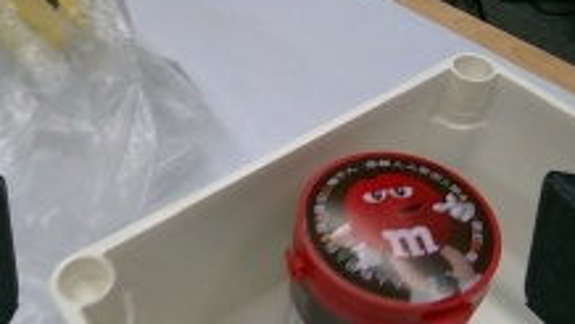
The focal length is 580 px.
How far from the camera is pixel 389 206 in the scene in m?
0.193

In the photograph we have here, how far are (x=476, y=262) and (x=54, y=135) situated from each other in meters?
0.167

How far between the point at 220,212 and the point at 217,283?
0.038 m

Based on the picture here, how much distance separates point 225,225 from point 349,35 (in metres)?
0.228

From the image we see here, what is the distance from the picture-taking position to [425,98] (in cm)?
24.3

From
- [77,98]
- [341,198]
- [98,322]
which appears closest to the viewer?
[98,322]

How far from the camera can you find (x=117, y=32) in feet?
0.850

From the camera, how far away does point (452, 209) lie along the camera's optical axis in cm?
19.4

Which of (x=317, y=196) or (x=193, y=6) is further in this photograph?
(x=193, y=6)

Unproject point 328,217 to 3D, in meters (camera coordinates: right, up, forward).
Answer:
(0.013, -0.018, 0.190)

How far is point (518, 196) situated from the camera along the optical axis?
258mm

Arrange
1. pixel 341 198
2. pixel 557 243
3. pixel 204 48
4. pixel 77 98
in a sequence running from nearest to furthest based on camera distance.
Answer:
1. pixel 557 243
2. pixel 341 198
3. pixel 77 98
4. pixel 204 48

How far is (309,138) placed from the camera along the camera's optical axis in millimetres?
210

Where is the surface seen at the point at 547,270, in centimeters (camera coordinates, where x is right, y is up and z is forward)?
(4.0, -1.7, 9.6)

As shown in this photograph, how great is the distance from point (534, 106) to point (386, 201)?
0.083m

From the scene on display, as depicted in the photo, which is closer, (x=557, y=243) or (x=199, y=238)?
(x=557, y=243)

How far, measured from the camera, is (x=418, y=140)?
25.9 centimetres

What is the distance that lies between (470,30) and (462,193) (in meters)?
0.261

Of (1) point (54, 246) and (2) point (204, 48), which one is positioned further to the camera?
(2) point (204, 48)

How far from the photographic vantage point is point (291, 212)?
22.8 cm

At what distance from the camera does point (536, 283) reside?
0.099m

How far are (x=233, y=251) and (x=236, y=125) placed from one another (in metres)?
0.124

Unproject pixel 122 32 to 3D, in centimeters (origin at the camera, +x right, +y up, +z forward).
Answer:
(-7.7, 6.1, 26.0)
